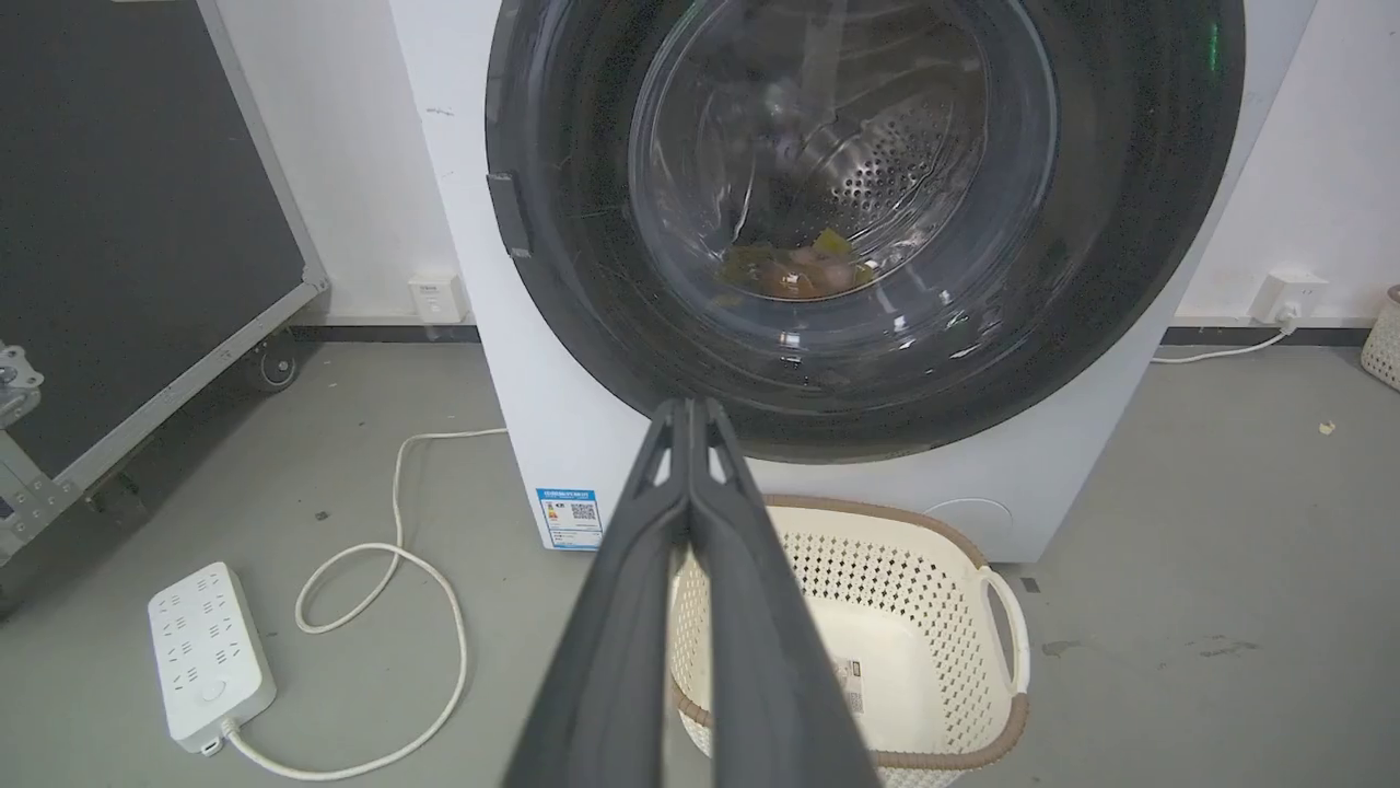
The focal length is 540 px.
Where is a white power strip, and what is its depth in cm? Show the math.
Pixel: (211, 663)
Edge pixels: (160, 676), (259, 642)
Size in pixels = sqrt((259 - 160)^2 + (676 - 642)^2) = 105 px
Real size ≈ 11.2 cm
Distance = focal length * real size / size in pixels = 540 * 11.2 / 105 = 57.6 cm
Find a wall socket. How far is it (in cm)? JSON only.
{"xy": [1291, 282], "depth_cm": 94.0}
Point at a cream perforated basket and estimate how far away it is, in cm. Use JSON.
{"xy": [897, 578], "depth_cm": 59.6}
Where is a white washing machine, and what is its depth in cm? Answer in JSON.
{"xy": [853, 209], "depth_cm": 44.7}
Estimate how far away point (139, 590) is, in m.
0.695
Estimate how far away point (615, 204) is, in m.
0.425
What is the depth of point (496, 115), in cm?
36.3
